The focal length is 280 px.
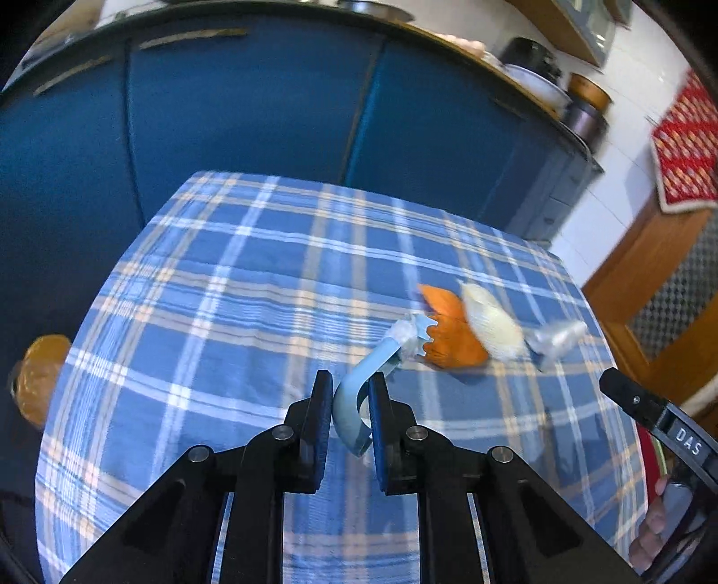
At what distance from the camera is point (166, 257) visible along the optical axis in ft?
0.62

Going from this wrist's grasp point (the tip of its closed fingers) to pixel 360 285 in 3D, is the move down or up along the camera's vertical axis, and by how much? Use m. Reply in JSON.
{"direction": "up", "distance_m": 0.052}

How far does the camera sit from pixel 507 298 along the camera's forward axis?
252 mm

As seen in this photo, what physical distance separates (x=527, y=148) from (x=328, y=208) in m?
0.70

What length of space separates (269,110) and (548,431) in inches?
20.25

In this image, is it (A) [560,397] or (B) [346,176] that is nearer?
(A) [560,397]

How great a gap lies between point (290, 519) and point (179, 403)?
0.09 metres

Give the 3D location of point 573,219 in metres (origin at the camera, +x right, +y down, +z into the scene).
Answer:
(1.110, -0.440, 1.007)

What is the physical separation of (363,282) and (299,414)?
14.3cm

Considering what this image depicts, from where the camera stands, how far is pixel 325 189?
0.984 feet

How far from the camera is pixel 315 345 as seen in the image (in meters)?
0.17

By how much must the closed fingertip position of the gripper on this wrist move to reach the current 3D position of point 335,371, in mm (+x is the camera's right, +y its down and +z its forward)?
(-10, 4, 33)

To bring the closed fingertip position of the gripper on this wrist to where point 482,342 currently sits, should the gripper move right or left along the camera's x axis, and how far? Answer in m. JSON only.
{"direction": "right", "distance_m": 0.077}

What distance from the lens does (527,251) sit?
1.105ft

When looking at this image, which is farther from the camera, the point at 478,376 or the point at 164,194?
the point at 164,194

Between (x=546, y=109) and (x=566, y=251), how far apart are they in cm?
89.9

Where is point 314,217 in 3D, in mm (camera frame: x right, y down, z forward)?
(-37, -88, 260)

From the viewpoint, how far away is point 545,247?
1.18 meters

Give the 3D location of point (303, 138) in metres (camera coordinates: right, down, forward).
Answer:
(-0.082, -0.280, 0.393)

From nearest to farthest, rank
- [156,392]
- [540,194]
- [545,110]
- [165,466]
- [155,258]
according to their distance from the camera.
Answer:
[165,466] → [156,392] → [155,258] → [545,110] → [540,194]

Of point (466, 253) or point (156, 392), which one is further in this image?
point (466, 253)

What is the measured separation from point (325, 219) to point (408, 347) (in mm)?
178

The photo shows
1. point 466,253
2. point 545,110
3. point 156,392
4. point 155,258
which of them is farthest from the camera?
point 545,110

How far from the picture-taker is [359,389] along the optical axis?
0.11m

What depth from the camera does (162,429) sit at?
0.375 ft

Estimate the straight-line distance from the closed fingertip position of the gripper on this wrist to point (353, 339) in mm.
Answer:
53

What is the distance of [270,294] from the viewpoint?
189 mm
